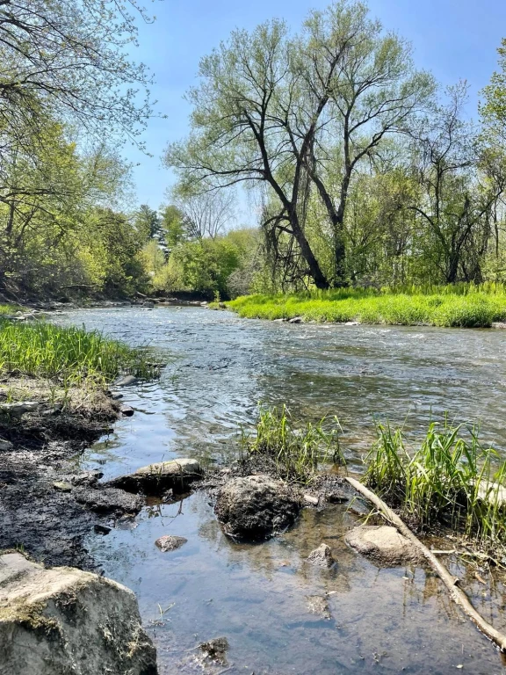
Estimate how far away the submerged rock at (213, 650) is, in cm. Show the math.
Endpoints: (198, 648), (228, 648)
Physical size ≈ 14.5 cm
Size in pixels = 228 − 198 = 30 px
Focal length ≈ 490 px
Distance = focal length × physical size ÷ size in pixels = 490 × 14.5 ÷ 30 = 236.8 cm
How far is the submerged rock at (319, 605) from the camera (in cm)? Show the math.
Endpoints: (307, 607), (329, 607)
Physical size ≈ 12.2 cm
Size in pixels = 329 − 307 = 22 px
Distance = focal length × physical size ÷ size in pixels = 490 × 12.2 ÷ 22 = 271.7 cm
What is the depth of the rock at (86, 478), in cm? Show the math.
Endpoints: (70, 480), (103, 476)
Physical size ≈ 29.6 cm
Size in pixels = √((103 − 70)² + (480 − 476)²) = 33 px
Distance = focal length × physical size ÷ size in pixels = 490 × 29.6 ÷ 33 = 439.5 cm
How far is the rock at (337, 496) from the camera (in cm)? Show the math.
Endpoints: (325, 496), (349, 496)
Physical size ≈ 20.0 cm
Size in pixels = 349 − 325 = 24 px
Distance = focal length × physical size ÷ size in pixels = 490 × 20.0 ÷ 24 = 408.3 cm
